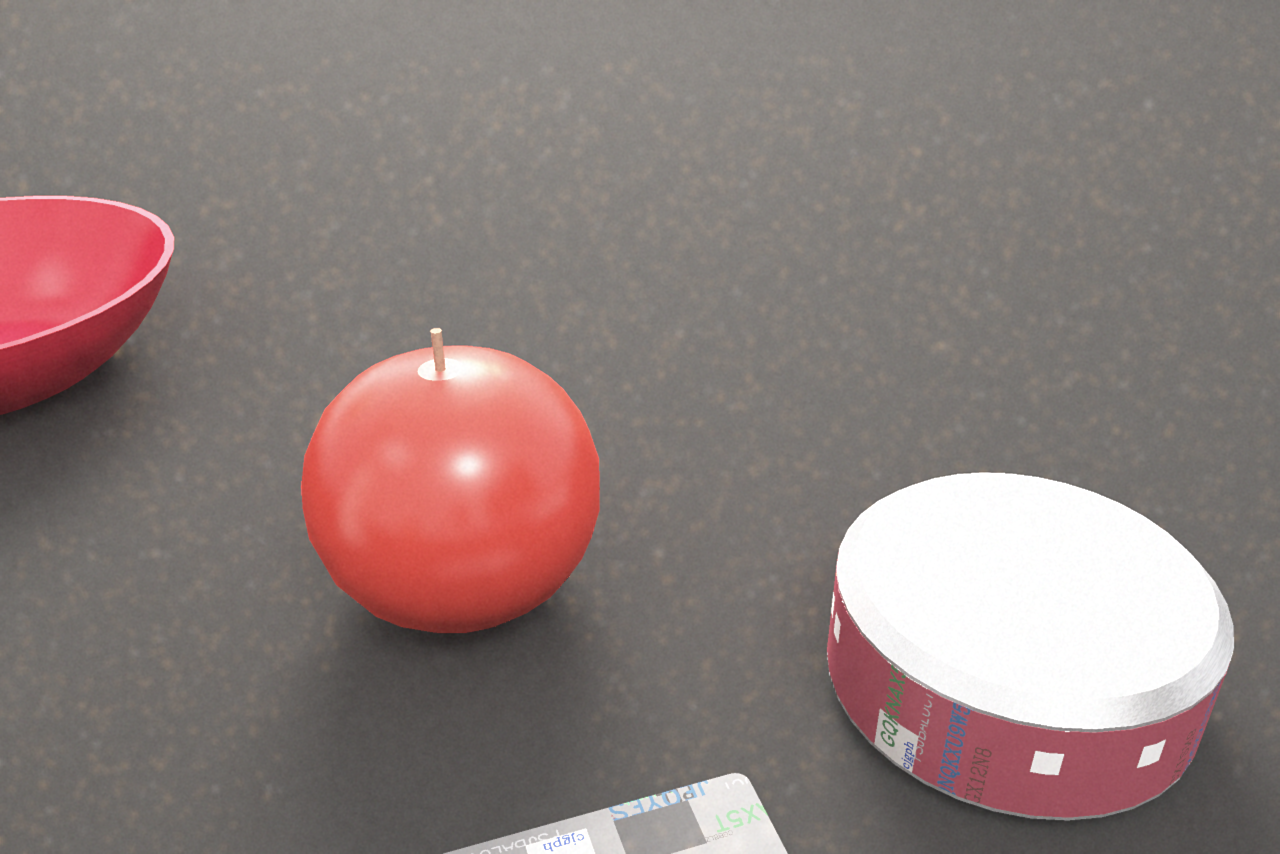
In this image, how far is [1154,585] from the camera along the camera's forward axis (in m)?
0.24

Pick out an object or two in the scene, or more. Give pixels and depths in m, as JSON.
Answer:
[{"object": "can", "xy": [1026, 644], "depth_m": 0.228}]

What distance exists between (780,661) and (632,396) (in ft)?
0.44

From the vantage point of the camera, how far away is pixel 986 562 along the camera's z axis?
0.25 m

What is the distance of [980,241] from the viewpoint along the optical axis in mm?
494

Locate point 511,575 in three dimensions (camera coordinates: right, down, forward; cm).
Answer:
(-2.9, 3.4, 25.3)

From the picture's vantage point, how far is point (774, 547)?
0.31m

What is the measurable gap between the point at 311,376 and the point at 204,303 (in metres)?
0.08

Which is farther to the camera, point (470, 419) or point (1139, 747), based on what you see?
point (470, 419)

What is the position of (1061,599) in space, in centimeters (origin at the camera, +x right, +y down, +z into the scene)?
(9.1, 3.7, 24.0)

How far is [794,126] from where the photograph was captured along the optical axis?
0.64 meters

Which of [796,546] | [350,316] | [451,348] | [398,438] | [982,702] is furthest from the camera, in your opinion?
[350,316]

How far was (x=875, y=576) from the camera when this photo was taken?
0.810 ft

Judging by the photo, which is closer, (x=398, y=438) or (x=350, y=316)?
(x=398, y=438)

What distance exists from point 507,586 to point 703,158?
38.8 cm

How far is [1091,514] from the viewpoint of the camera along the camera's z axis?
266mm

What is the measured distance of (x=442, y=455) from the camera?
244mm

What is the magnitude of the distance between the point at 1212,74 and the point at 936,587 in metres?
0.63
